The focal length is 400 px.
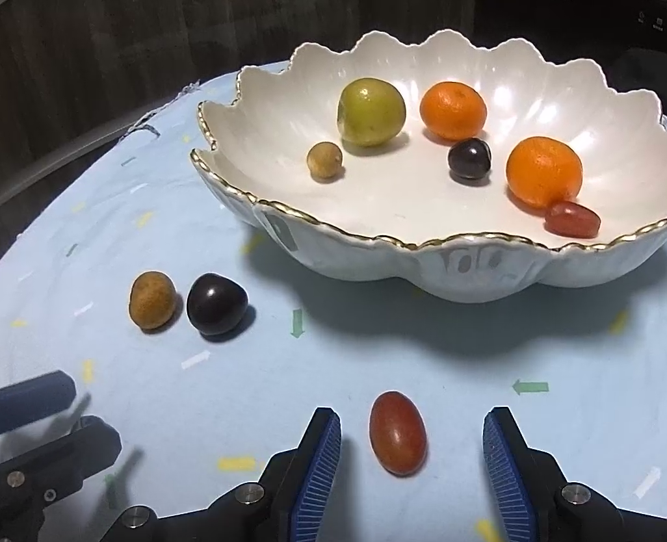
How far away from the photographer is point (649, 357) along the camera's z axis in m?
0.131

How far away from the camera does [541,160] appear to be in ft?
0.605

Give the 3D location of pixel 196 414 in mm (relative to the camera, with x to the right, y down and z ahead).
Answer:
(-58, 56, 149)

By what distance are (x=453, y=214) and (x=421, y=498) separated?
5.74 inches

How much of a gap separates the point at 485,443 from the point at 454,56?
30.0cm

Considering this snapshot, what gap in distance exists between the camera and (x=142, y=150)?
33.6cm

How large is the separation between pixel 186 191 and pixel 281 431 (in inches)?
7.68

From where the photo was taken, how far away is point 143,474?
13.2 cm

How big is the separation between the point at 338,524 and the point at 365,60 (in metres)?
0.315

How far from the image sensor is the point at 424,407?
0.456 ft

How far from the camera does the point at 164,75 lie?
57.7 cm

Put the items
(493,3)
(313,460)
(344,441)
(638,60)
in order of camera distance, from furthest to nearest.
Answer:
(493,3) > (638,60) > (344,441) > (313,460)

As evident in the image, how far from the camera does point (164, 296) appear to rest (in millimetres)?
180

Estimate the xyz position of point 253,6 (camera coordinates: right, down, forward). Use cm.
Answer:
(-15.4, -43.5, 55.1)

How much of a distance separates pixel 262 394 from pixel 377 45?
283 millimetres

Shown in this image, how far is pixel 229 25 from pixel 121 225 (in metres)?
0.483

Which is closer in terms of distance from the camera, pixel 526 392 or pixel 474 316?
pixel 526 392

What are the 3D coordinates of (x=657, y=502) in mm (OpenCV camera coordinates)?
(112, 82, 89)

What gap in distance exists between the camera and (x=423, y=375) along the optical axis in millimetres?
149

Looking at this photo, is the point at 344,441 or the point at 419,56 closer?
the point at 344,441

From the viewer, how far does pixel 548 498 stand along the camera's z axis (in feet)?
0.210

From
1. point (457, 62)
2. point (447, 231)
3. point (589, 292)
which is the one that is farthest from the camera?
point (457, 62)

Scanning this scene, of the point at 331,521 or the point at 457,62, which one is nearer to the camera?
the point at 331,521
